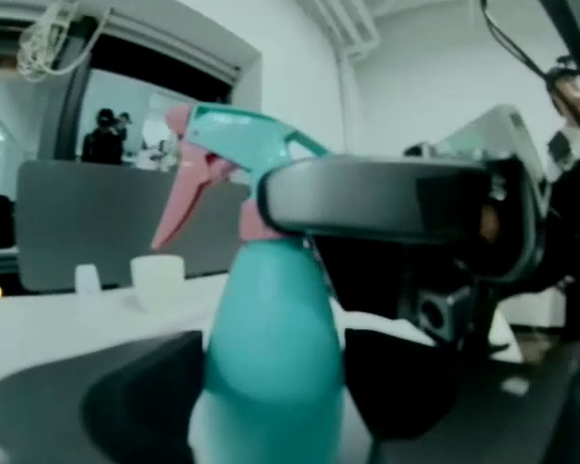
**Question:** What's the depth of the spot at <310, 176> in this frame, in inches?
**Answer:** 3.3 inches

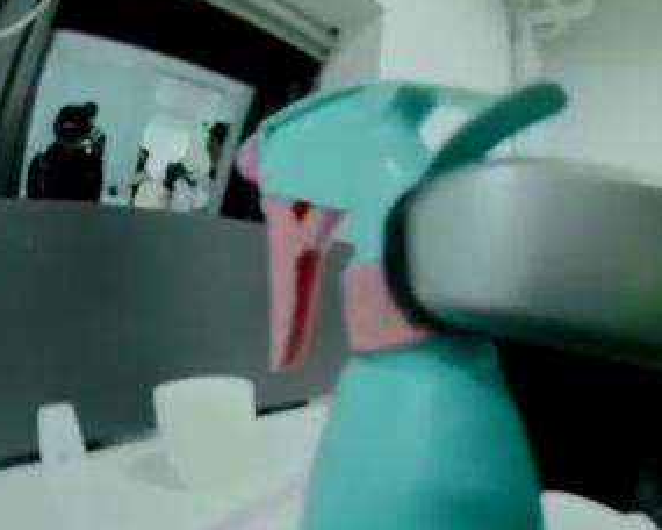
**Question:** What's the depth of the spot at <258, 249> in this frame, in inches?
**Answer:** 18.2 inches

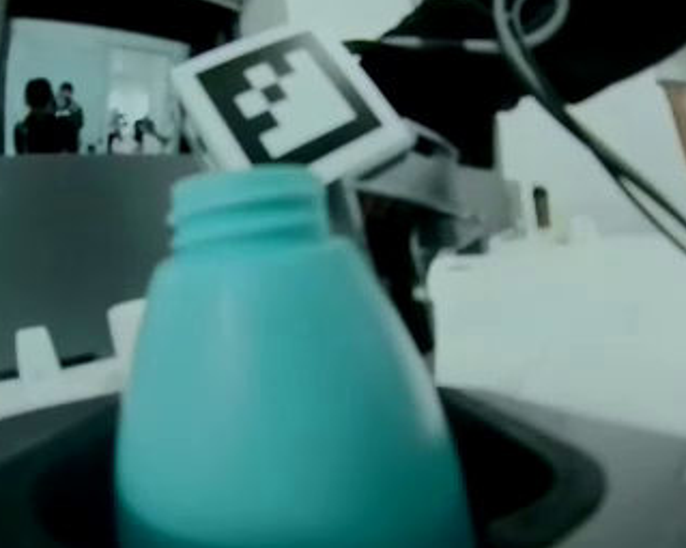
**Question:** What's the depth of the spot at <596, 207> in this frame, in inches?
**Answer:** 56.5 inches

